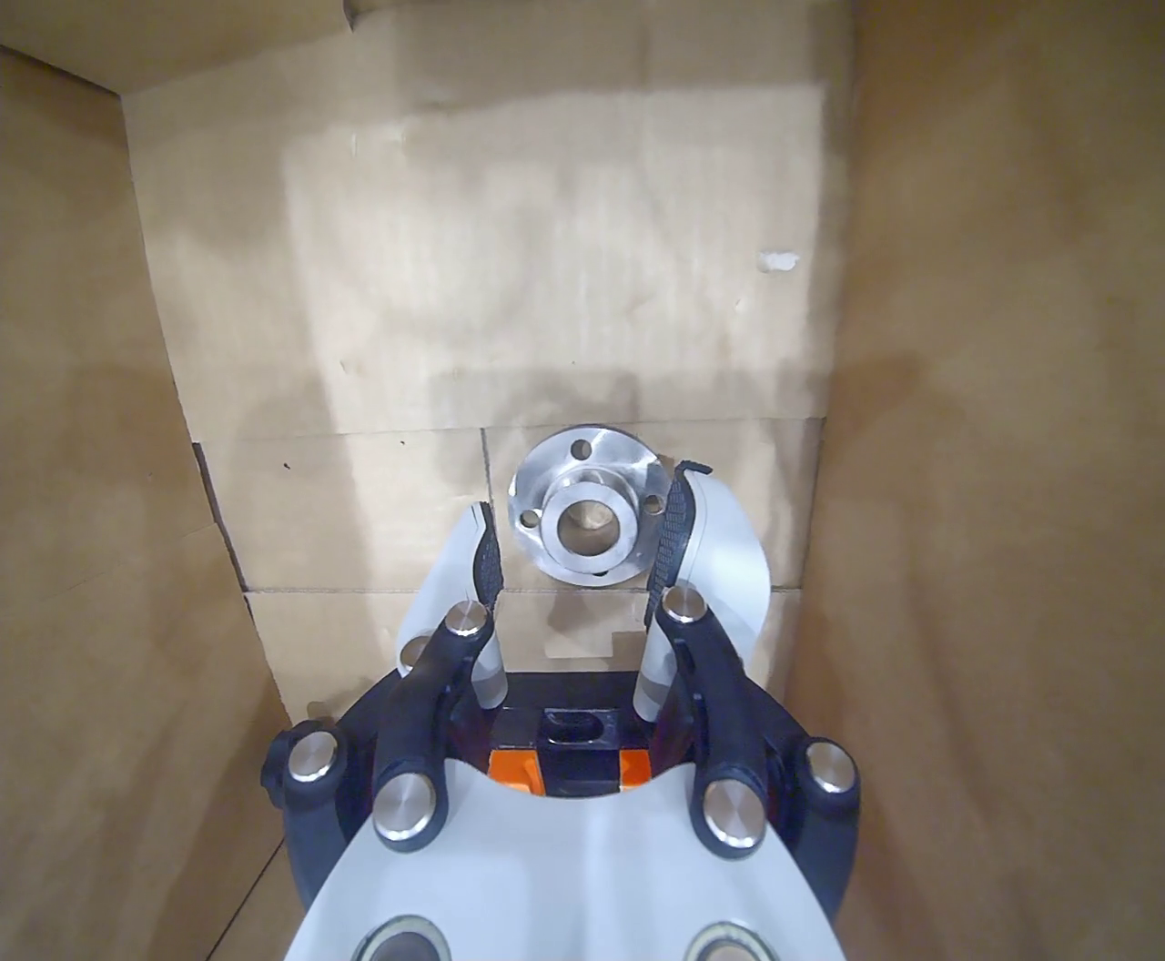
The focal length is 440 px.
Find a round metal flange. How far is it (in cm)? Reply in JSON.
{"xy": [588, 495], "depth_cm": 13.5}
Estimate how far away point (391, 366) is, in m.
0.14
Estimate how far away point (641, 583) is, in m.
0.16
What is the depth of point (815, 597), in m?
0.15
